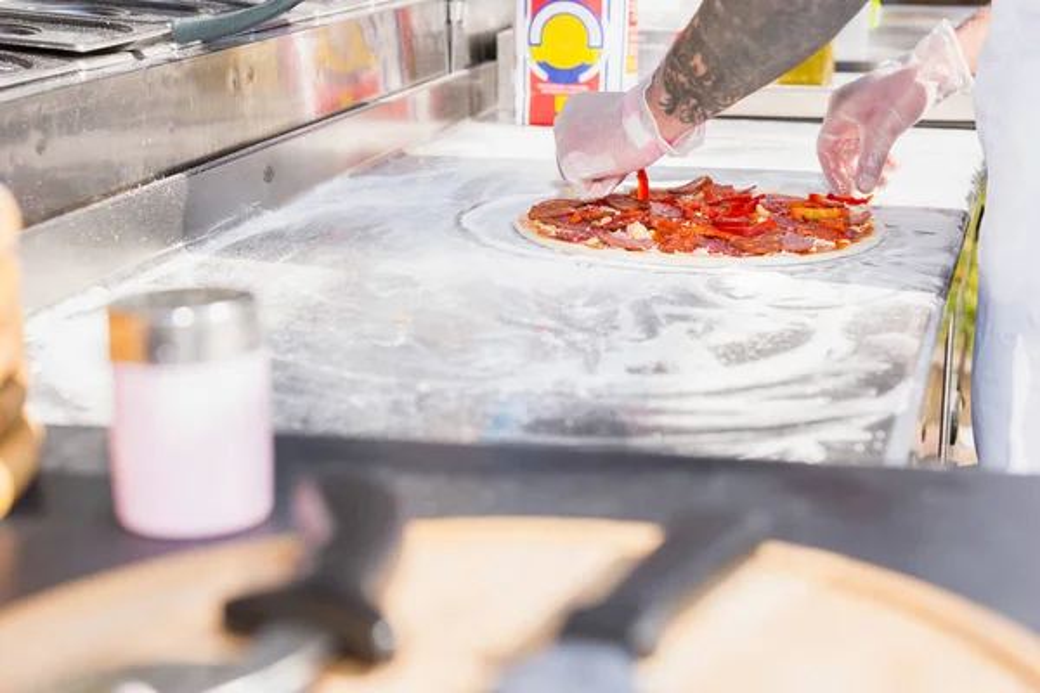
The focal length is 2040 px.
The camera sees the pizza dough at column 690, row 257 at a depth of 1.57 meters.
Along the camera's viewing axis, the white latex glove at column 886, row 110 is 1.78 meters out.
The actual length of the raw pizza is close to 0.29 meters.
The object referred to as the pizza dough at column 690, row 257 is roughly 0.28 meters long.
From one end to the other, the metal bottle cap is roughly 0.07 meters.
The depth of the metal bottle cap is 1.01 meters.
